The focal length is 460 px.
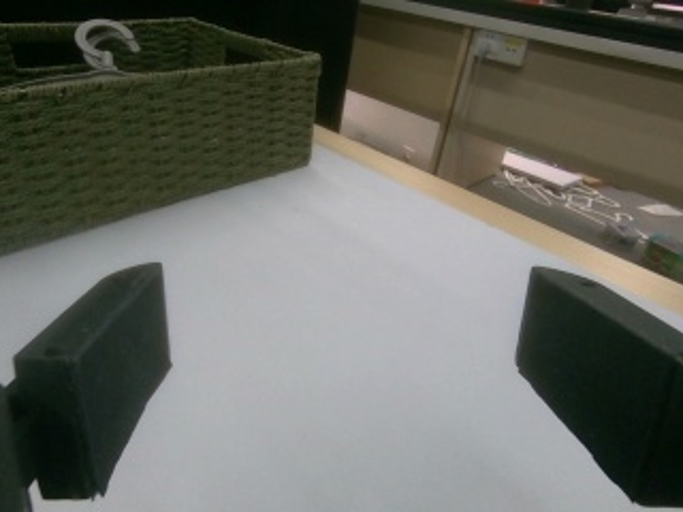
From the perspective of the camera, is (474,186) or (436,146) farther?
(474,186)

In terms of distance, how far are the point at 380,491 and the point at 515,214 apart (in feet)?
1.241

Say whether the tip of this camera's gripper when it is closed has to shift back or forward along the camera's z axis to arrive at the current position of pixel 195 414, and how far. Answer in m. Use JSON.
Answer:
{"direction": "forward", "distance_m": 0.132}

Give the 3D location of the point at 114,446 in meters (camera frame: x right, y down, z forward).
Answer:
(-0.037, 0.031, 0.071)

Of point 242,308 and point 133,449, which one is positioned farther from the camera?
point 242,308

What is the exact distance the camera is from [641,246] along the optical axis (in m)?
1.908

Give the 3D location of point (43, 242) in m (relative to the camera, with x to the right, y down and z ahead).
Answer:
(-0.237, -0.011, 0.348)

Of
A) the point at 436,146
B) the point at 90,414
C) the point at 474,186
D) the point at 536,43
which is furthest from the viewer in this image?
the point at 474,186

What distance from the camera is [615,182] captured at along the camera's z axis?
5.138 ft

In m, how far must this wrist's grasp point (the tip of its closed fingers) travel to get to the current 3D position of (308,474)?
0.152

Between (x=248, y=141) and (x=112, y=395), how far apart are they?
41.9 cm

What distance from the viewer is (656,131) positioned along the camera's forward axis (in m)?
1.441

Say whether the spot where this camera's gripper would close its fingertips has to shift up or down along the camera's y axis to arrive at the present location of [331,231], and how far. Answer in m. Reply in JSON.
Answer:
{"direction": "up", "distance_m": 0.031}

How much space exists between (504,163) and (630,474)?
2512 millimetres

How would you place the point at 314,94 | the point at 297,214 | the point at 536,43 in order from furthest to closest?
1. the point at 536,43
2. the point at 314,94
3. the point at 297,214

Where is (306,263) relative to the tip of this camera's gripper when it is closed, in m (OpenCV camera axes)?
(-0.028, -0.003, 0.265)

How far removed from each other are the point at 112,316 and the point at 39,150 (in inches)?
12.45

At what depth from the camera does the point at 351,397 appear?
27.1 cm

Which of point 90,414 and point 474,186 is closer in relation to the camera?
point 90,414

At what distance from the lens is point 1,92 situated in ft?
0.930

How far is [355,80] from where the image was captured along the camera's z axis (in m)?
2.113

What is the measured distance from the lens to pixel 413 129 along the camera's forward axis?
2.331 meters

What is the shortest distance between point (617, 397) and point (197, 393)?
224 mm

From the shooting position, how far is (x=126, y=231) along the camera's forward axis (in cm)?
37.9

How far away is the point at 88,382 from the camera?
0.063m

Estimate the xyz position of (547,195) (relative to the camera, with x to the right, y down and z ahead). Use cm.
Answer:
(94.9, -28.2, 224.1)

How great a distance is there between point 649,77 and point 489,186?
881mm
